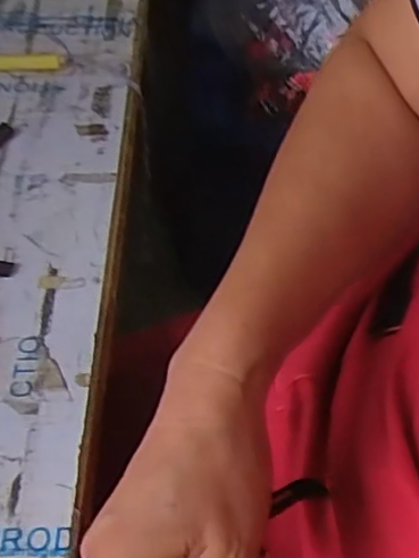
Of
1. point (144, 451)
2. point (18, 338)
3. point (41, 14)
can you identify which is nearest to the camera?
point (144, 451)

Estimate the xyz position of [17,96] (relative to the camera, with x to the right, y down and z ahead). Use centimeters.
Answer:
(-14.5, -13.6, 55.0)

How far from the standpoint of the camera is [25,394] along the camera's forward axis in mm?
383

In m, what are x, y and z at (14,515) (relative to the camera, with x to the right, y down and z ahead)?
(-0.102, 0.125, 0.334)

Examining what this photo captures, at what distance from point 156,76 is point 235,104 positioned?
0.096 m

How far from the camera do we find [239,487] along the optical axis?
23.7 centimetres

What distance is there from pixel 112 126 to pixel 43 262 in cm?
13.8

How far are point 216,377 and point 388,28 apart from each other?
20.0 cm

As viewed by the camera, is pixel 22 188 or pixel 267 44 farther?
pixel 267 44

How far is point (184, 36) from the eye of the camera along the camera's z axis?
888 mm

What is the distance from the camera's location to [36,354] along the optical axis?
15.71 inches

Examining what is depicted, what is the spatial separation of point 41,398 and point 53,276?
0.090 m

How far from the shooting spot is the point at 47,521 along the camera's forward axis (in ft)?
1.086

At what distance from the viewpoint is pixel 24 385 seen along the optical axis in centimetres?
38.6

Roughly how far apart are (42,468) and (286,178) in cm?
20.2

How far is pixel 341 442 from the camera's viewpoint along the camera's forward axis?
33.0 centimetres

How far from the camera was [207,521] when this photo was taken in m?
0.230

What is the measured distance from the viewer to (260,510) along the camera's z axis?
23.6cm

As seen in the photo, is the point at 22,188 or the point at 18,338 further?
the point at 22,188

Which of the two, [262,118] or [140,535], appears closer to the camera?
[140,535]

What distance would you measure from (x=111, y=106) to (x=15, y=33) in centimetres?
12.6

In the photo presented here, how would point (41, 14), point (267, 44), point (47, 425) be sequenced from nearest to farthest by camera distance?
point (47, 425) → point (41, 14) → point (267, 44)

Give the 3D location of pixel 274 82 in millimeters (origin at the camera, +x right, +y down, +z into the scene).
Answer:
(77, -220, 779)
